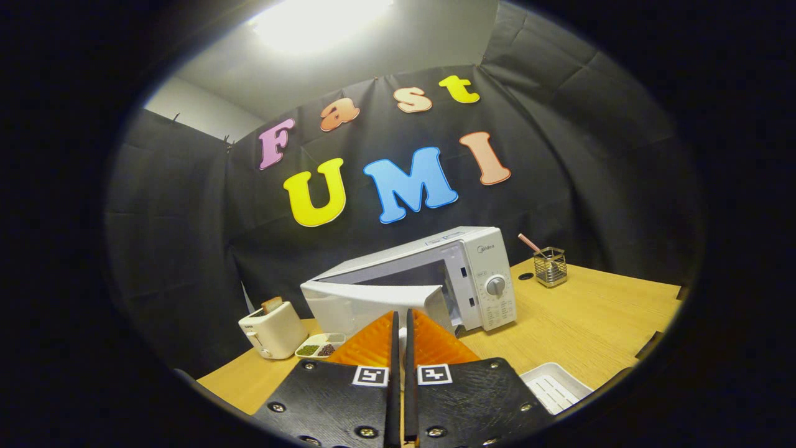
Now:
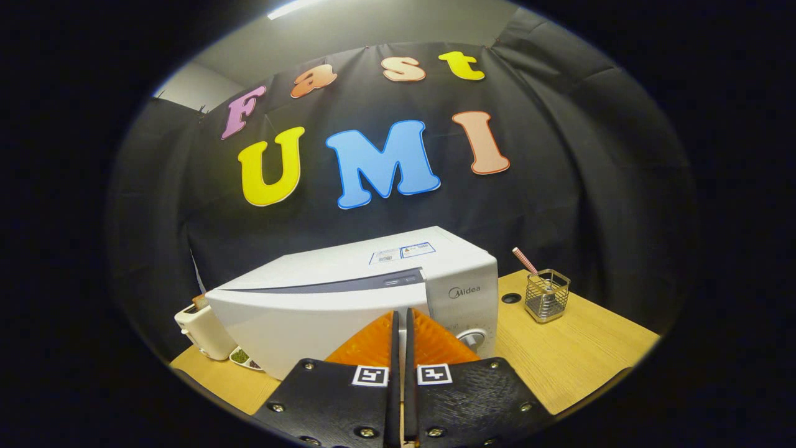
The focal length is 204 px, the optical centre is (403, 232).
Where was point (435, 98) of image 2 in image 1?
[443, 124]
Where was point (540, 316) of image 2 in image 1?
[548, 282]
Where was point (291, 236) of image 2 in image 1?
[342, 248]
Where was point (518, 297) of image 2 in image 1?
[531, 275]
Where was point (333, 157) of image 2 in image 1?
[371, 183]
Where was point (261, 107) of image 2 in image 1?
[295, 140]
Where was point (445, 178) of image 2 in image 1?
[461, 191]
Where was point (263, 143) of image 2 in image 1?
[307, 173]
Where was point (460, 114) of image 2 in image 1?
[465, 136]
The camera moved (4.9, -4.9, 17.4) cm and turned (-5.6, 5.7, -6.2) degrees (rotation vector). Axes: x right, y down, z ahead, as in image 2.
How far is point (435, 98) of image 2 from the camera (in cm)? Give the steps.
Match in image 1: (443, 124)
Lens distortion: too large to triangulate
Depth by eye: about 59.3 cm
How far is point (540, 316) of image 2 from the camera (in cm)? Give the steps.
Match in image 1: (548, 282)
Lens distortion: too large to triangulate
Depth by eye: about 31.6 cm
